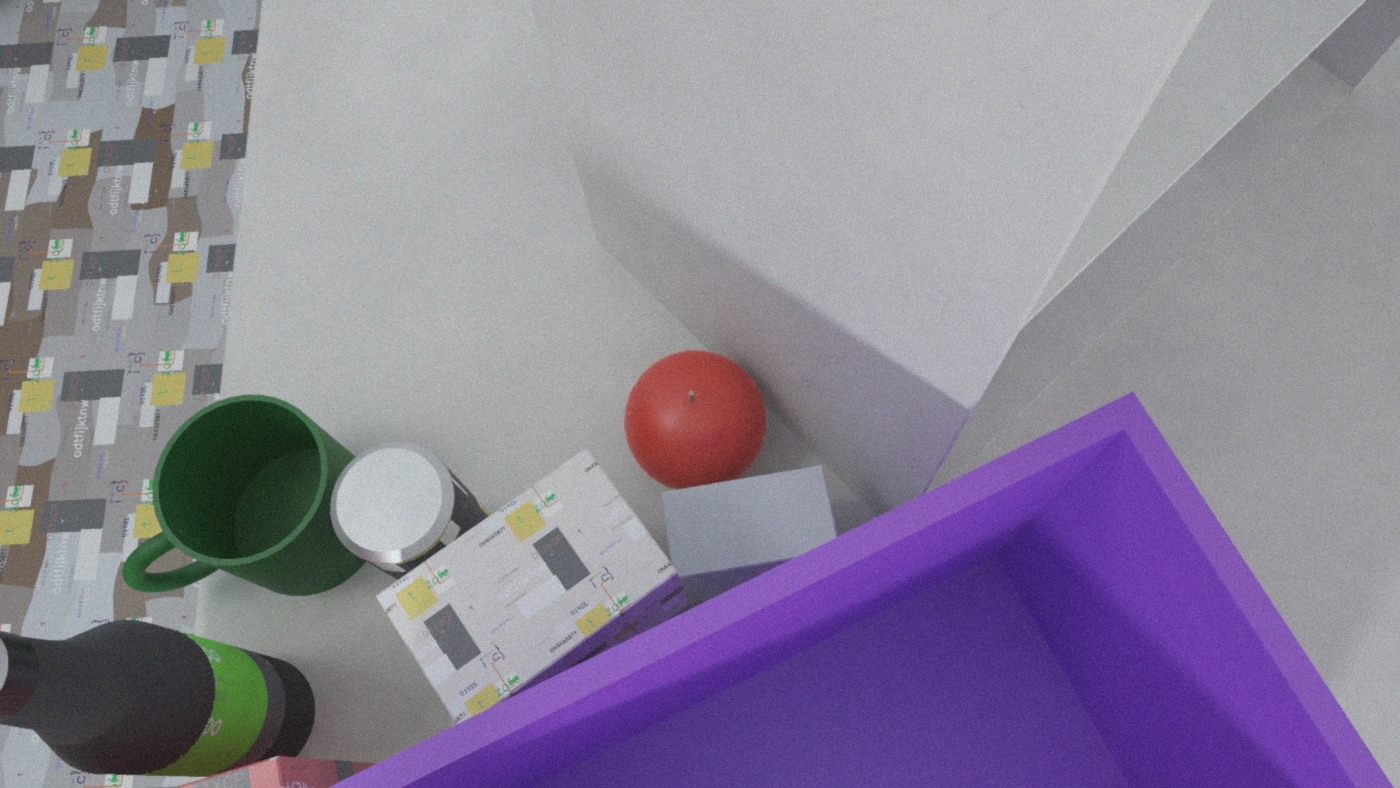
1. How much distance separates the camera from the mug located at column 247, row 501? In inches, please.
roughly 24.3 inches
2. How much distance separates the camera from pixel column 328, row 449? In inches, please.
roughly 21.4 inches
3. How much distance separates the camera from the bottle located at column 153, row 700? In inches, please.
roughly 17.1 inches
4. How much distance separates the camera from the box located at column 744, row 527? In inches, please.
roughly 20.8 inches
5. How much distance separates the camera from pixel column 219, row 771? In inches, please.
roughly 20.3 inches
